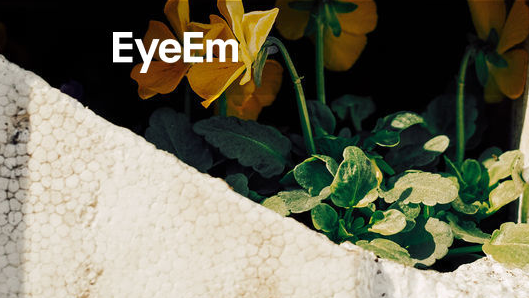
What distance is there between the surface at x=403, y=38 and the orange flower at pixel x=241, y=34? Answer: 5.0 in
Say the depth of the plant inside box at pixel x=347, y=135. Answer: 12.2 in
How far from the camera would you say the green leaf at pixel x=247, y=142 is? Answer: 11.5 in
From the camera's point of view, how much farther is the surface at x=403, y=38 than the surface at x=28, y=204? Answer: 5.3 in
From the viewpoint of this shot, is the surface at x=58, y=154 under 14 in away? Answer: yes
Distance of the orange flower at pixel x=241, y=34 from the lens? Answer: 10.8 in
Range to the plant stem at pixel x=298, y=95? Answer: 11.7 in
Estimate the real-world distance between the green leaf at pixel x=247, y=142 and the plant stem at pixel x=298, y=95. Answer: 0.9 in
